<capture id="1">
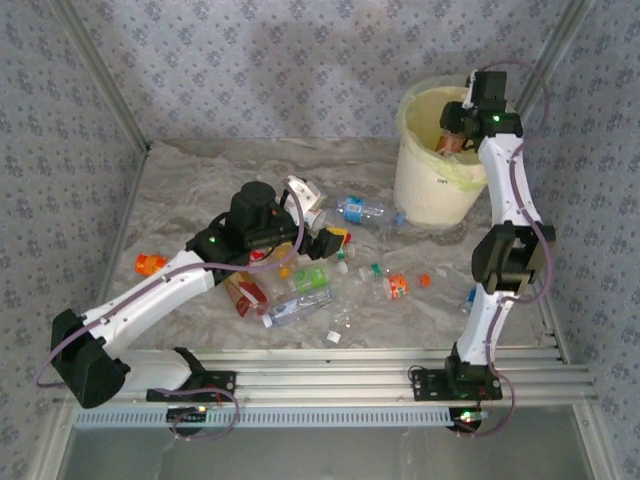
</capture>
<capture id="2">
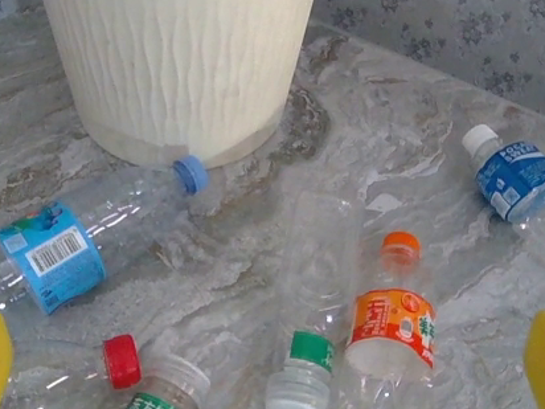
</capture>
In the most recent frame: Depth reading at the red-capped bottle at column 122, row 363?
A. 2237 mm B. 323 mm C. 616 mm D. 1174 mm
B.
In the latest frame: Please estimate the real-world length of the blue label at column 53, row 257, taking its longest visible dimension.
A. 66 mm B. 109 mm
A.
